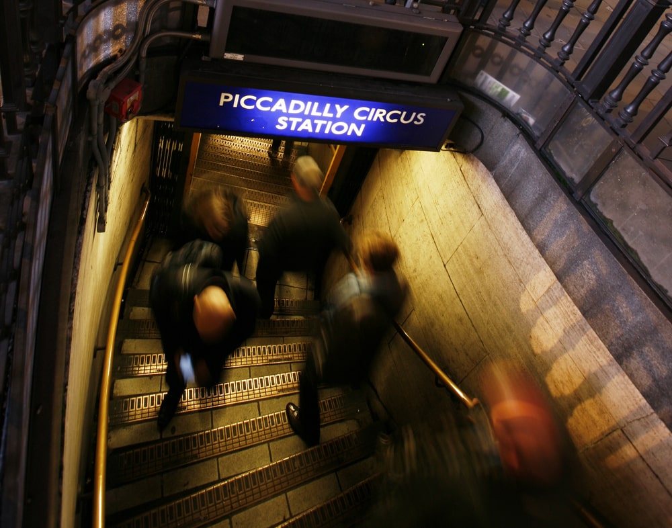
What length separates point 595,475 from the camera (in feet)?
9.61

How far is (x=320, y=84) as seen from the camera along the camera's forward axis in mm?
3205

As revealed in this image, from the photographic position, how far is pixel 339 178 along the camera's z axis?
6.29m

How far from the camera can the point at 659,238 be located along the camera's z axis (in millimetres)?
2559

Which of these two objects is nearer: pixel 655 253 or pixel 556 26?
pixel 655 253

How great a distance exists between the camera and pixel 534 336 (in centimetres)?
332

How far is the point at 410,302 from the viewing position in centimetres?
488

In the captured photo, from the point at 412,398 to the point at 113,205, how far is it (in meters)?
3.33

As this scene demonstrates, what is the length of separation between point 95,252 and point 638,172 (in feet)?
11.2

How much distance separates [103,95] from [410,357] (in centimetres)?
362

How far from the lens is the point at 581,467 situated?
3.06 m

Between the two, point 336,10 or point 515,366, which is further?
point 515,366

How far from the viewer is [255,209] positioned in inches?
261

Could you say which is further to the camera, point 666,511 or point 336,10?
point 336,10

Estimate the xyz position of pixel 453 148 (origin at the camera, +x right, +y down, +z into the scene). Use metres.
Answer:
(1.07, -1.06, 4.14)

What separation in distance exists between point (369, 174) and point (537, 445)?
4338 millimetres

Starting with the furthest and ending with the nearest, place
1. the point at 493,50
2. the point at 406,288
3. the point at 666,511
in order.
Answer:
the point at 406,288, the point at 493,50, the point at 666,511

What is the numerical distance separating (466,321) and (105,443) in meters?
2.91

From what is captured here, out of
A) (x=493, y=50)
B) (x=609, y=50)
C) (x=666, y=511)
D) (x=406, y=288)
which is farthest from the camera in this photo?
(x=406, y=288)

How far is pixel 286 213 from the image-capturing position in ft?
12.4

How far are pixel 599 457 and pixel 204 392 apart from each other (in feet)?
10.1

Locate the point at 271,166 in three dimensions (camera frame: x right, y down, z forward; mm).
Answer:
(-1023, -1548, 7191)

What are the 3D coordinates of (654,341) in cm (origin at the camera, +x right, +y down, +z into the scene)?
(175, 43, 247)
